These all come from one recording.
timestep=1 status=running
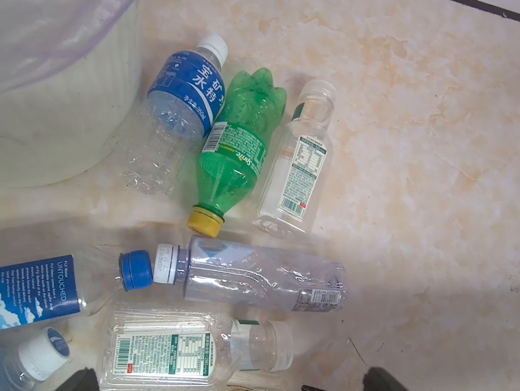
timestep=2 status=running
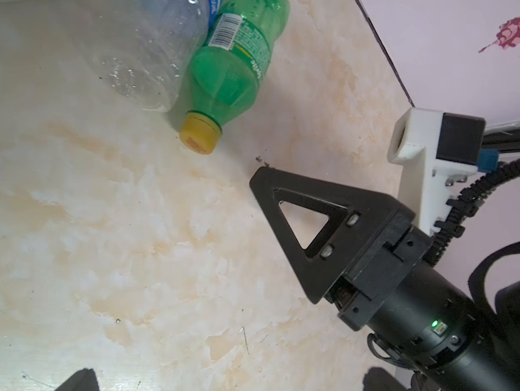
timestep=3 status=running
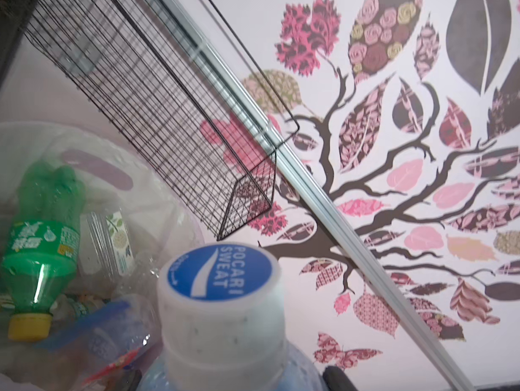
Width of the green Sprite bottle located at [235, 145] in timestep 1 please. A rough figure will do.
It's about 57mm across.

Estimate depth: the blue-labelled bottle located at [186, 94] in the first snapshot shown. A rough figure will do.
Estimated at 245mm.

